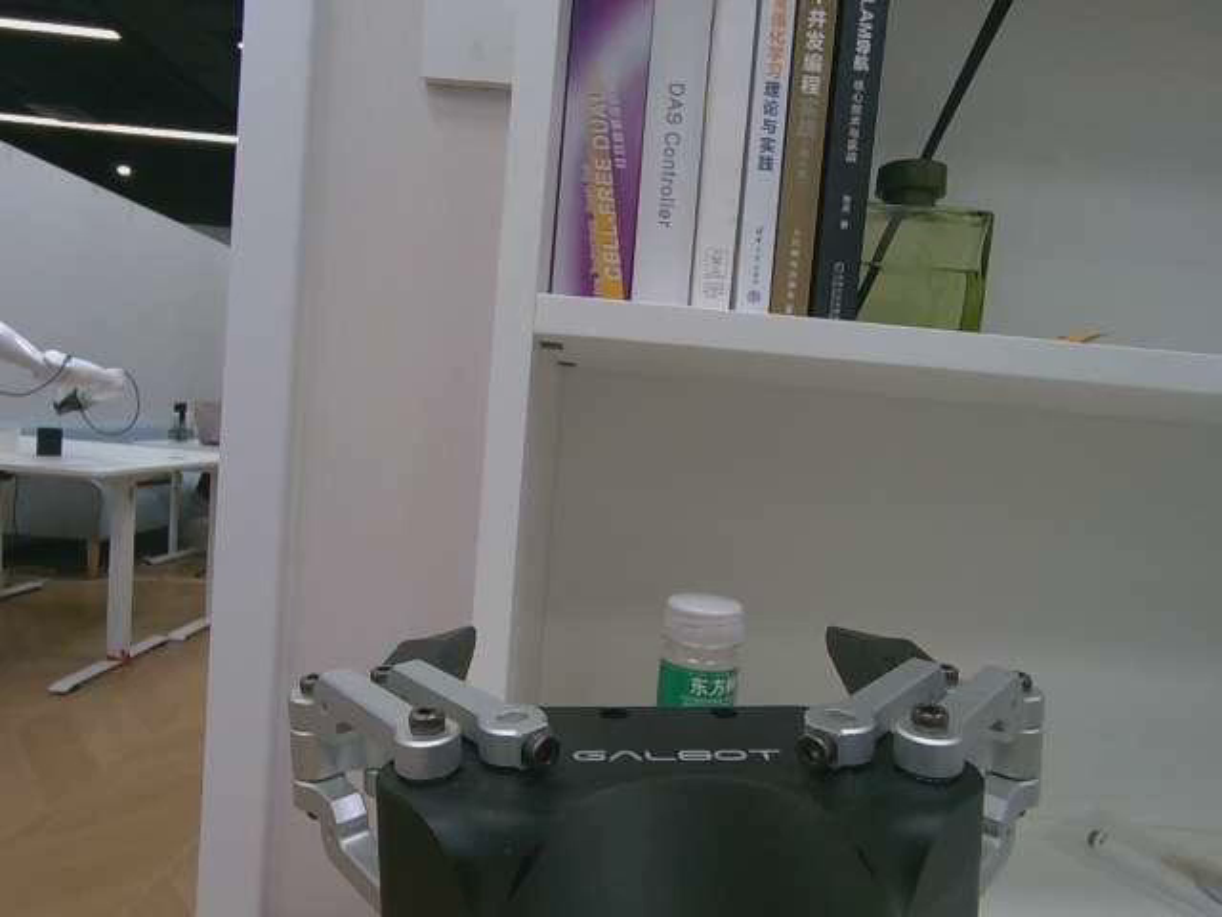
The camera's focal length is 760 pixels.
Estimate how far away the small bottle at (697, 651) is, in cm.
37.0
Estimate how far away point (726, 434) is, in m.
0.579
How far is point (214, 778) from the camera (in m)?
0.595
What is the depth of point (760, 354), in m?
0.346
